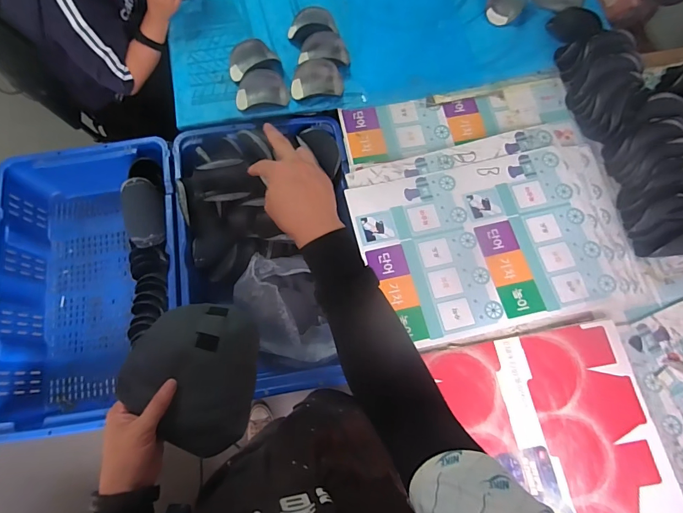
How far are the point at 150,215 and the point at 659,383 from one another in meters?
1.22

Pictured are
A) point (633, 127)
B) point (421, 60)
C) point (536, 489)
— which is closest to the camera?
point (536, 489)

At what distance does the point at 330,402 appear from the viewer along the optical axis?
758 millimetres

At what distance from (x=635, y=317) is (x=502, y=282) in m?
0.30

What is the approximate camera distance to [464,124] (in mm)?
1047

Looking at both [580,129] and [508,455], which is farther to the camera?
[580,129]

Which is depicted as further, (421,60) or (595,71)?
(421,60)

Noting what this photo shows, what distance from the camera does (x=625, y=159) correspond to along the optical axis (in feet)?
3.19

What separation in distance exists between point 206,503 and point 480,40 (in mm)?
1278

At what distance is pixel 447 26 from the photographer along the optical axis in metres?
1.14

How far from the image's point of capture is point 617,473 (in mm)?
836

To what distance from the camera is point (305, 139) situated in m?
0.98

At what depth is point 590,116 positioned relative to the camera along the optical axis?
1.01 meters

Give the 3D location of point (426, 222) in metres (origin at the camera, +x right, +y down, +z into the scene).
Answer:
(0.198, -0.080, 0.936)

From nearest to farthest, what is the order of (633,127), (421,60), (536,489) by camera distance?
(536,489) < (633,127) < (421,60)

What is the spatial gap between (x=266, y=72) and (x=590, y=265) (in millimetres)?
929

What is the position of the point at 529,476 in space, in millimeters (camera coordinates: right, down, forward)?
(372, 440, 808)

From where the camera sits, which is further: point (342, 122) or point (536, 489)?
point (342, 122)

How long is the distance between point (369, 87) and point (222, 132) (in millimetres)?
412

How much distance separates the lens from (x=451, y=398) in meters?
0.84

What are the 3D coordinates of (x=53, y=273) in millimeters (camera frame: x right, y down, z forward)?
(-815, 49, 1029)

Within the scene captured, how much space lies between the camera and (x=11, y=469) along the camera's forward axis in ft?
5.44

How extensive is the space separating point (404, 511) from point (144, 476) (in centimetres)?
30.0
